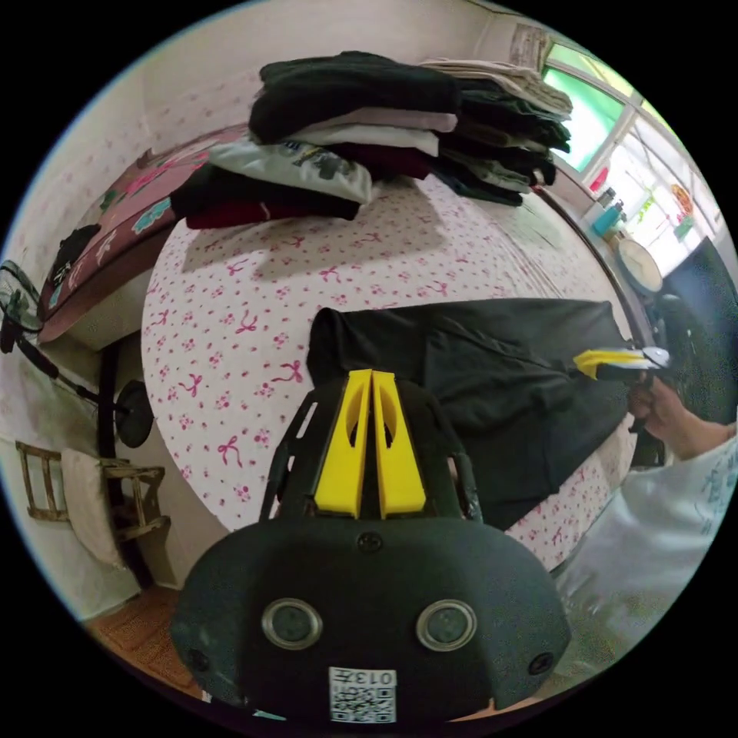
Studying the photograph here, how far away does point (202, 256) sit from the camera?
0.24 meters

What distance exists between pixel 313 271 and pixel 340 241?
0.07m

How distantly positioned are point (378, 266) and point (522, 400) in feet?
0.82

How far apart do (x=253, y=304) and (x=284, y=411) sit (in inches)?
5.26

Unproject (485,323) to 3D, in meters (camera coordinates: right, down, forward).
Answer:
(0.149, -0.067, 0.256)

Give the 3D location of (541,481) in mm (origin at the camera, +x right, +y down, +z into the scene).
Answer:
(209, 131, 197)

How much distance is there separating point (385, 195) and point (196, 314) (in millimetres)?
384

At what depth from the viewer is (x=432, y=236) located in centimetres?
30.8

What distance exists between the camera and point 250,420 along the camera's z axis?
18.9 centimetres

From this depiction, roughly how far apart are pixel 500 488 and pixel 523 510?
5.5 cm

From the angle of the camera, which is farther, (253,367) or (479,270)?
(479,270)

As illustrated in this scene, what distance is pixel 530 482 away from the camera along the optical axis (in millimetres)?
195

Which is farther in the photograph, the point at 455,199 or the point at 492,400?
the point at 455,199

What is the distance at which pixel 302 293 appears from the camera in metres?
0.24

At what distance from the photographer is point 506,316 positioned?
0.27m

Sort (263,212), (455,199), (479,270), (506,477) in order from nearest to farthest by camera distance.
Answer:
1. (506,477)
2. (263,212)
3. (479,270)
4. (455,199)

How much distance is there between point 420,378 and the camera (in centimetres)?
22.0

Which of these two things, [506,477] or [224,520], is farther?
[506,477]

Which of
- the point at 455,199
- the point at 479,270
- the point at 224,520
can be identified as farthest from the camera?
the point at 455,199

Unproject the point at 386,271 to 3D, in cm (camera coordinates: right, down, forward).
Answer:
(1.9, -13.5, 26.6)

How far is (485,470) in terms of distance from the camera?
19.6 cm

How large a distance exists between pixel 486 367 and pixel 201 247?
1.478ft

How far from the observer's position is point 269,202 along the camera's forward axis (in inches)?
8.66
